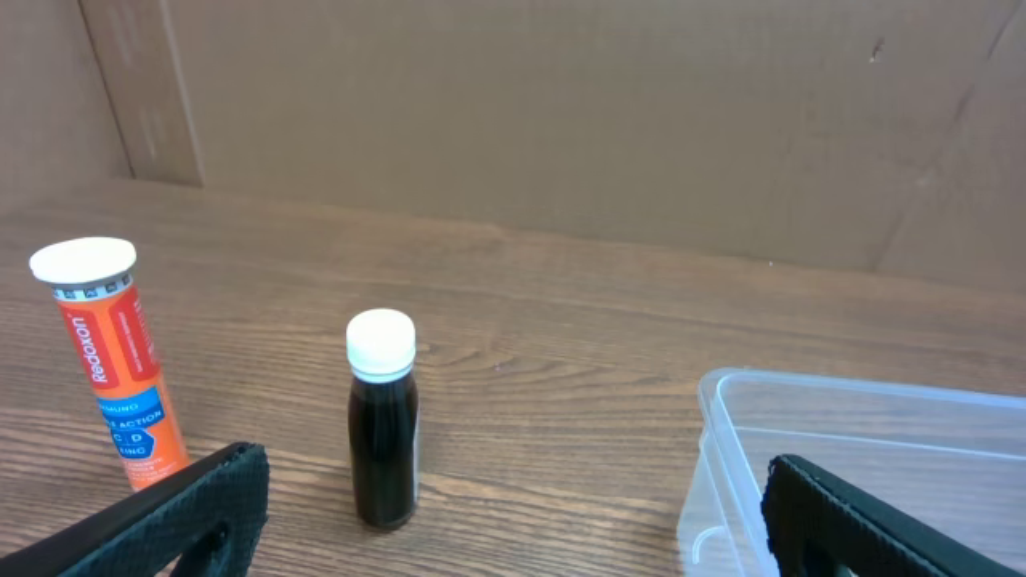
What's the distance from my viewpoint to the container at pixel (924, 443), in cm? 25.7
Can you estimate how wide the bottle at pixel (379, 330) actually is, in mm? 31
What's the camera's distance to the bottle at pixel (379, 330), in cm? 22.9
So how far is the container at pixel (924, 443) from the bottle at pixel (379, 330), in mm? 272
